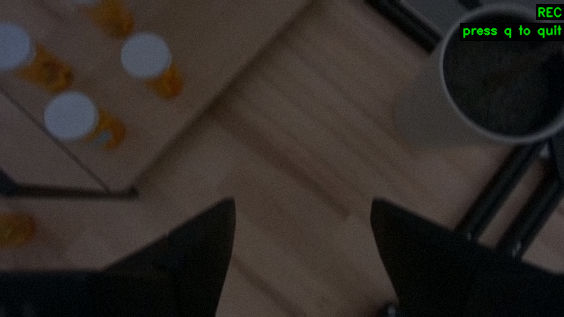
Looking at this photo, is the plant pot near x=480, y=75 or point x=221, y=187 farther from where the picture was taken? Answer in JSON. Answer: {"result": "point x=221, y=187"}
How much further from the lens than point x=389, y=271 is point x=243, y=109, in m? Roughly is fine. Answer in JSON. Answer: {"result_m": 0.29}
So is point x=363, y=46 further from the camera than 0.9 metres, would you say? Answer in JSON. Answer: {"result": false}
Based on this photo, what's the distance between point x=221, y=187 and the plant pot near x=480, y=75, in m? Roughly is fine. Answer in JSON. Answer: {"result_m": 0.31}
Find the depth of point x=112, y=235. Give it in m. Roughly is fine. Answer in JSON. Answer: {"result_m": 0.35}
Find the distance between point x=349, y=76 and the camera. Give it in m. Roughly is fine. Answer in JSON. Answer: {"result_m": 0.40}
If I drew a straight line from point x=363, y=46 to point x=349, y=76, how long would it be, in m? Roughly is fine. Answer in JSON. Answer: {"result_m": 0.05}
